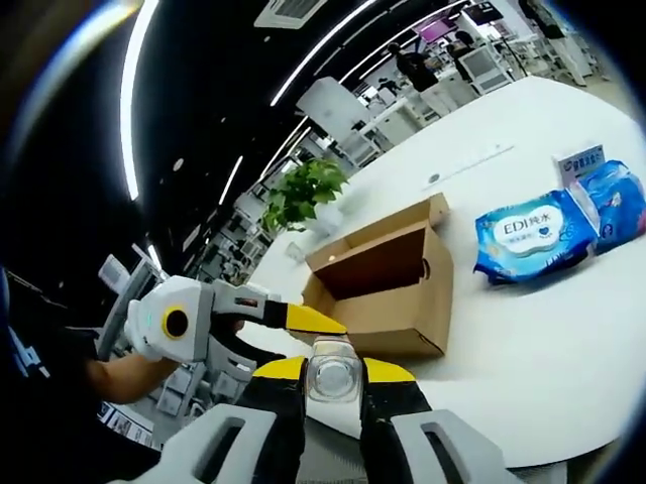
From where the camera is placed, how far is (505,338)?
17.4cm

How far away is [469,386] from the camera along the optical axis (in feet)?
0.565

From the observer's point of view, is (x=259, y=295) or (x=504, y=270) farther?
(x=504, y=270)

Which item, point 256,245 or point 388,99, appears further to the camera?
point 256,245

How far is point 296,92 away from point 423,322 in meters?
5.895

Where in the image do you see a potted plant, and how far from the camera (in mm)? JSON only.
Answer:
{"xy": [303, 192], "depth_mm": 730}

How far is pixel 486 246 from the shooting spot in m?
0.230

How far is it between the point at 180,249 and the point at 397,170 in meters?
6.209

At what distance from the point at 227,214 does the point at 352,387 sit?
6650mm

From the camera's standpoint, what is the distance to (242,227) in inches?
231.51

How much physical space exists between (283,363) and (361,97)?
660.1cm

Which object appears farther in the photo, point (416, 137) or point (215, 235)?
point (215, 235)

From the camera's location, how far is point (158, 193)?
2825mm

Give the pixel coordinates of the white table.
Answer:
(545, 353)

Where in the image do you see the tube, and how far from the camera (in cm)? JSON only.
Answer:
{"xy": [331, 375], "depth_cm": 9.9}

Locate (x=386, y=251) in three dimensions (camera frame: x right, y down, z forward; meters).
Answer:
(0.087, -0.012, 0.342)

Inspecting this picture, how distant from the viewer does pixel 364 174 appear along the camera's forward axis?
1.060 m

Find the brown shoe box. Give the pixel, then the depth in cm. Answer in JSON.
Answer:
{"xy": [389, 303], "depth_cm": 36.7}

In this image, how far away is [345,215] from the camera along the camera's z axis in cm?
86.7

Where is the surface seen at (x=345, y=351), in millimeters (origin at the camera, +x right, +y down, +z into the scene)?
(7, 53, 115)

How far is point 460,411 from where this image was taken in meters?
0.158
